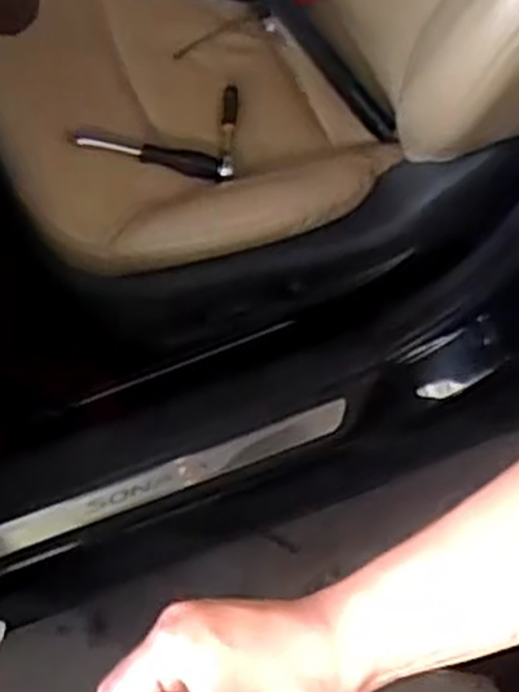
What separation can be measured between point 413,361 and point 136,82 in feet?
1.645

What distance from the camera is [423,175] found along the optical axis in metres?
1.168

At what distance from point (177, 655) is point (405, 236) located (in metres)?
0.854

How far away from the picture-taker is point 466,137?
110.0 centimetres

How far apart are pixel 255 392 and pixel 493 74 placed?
0.461 meters

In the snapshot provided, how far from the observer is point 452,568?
0.453 metres

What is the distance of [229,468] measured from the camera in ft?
3.907

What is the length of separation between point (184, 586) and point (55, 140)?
780mm

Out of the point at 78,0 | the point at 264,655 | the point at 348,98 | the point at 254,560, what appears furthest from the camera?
the point at 254,560

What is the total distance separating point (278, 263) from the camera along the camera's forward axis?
3.825 ft

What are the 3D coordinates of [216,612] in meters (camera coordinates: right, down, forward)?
(-0.022, 0.136, 0.469)

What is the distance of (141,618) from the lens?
1.483 meters

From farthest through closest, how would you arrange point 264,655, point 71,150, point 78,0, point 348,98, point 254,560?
point 254,560, point 348,98, point 78,0, point 71,150, point 264,655

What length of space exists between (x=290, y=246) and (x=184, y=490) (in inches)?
13.12

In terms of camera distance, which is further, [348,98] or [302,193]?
[348,98]

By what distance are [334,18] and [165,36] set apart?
25.3 centimetres

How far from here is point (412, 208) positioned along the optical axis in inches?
46.95

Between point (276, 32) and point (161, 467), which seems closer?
point (161, 467)

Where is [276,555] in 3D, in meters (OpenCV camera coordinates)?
(0.027, 0.353, 1.552)

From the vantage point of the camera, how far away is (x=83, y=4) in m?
1.187

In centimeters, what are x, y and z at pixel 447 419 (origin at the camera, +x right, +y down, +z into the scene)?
(25.6, 10.3, 129.9)

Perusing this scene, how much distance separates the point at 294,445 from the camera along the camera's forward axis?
4.000ft

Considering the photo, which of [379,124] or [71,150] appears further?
[379,124]
